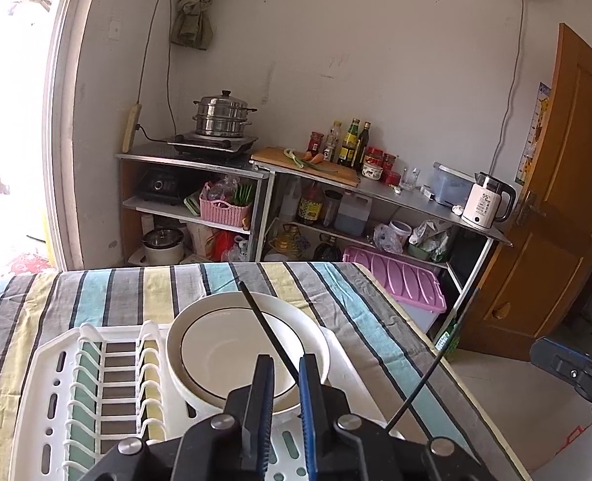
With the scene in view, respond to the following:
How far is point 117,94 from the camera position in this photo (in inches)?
41.35

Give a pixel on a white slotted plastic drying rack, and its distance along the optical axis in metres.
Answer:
(48,414), 0.190 metres

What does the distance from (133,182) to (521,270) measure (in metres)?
2.062

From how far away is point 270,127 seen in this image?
1.559 meters

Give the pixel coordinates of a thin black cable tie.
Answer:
(269, 330)

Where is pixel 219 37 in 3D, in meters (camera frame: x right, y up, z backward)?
(-0.404, 1.155, -1.367)

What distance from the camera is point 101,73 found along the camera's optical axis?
90.5cm

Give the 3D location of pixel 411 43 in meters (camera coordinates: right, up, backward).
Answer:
(0.603, 1.071, -1.262)

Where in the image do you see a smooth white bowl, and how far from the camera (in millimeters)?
[244,350], 285 millimeters

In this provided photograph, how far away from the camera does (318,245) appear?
1.699 m

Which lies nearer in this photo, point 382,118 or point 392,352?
point 392,352

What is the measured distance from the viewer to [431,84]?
133.1 centimetres

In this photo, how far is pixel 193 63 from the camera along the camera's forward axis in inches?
56.14

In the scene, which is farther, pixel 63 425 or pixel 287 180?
pixel 287 180

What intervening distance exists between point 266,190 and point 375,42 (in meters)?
1.008

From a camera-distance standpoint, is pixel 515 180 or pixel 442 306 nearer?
pixel 442 306

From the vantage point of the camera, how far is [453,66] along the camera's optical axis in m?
1.261

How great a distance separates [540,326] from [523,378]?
355 millimetres

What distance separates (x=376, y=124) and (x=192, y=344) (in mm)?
1501

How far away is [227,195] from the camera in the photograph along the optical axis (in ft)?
4.228
